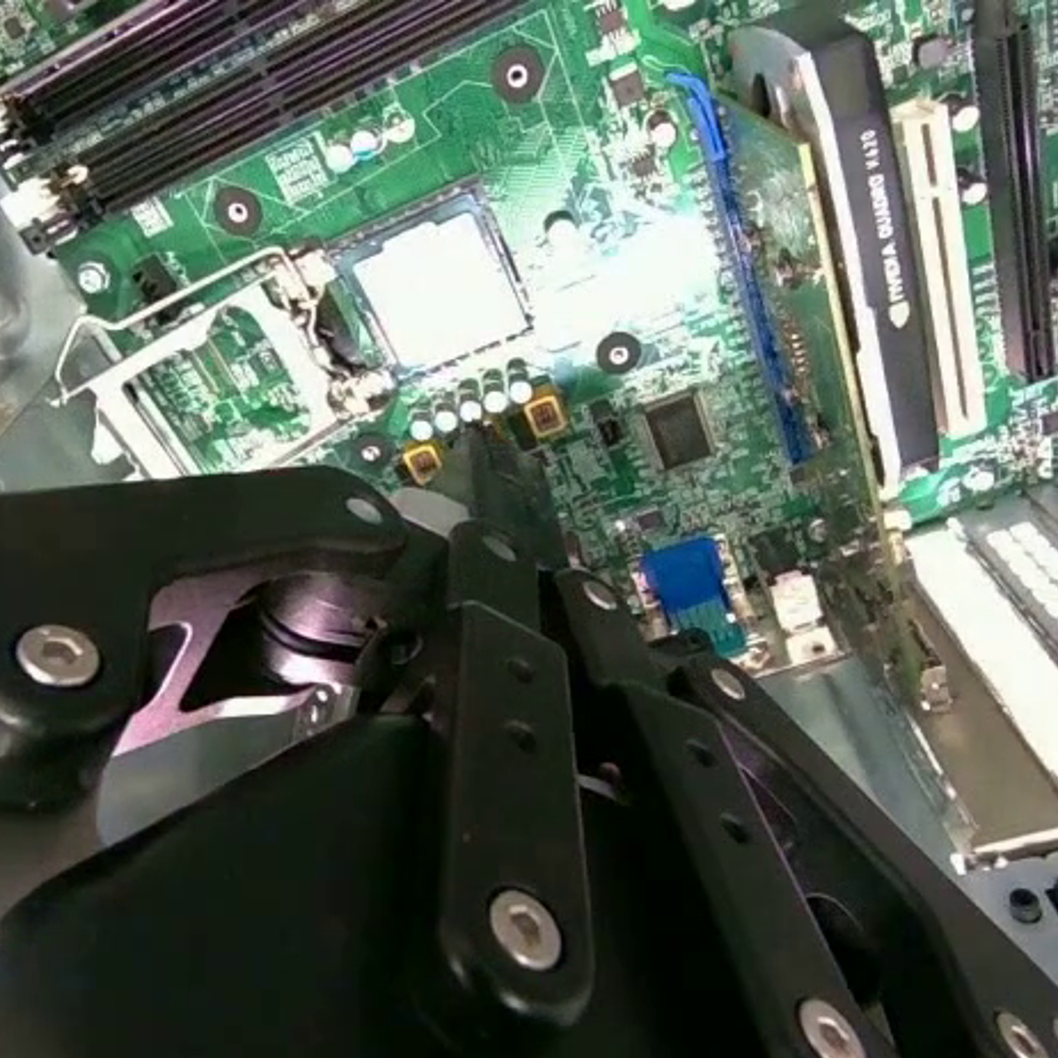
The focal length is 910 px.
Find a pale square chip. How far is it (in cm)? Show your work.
Location: (438, 285)
Endpoints: (408, 229), (469, 352)
Size in the image = √((469 − 408)² + (352 − 229)²) = 137 px
Real size ≈ 3.5 cm
Depth = focal length × real size ÷ size in the image = 910 × 3.5 ÷ 137 = 23.2 cm
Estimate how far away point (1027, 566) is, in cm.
24.5
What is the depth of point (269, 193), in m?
0.23
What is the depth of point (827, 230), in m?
0.16
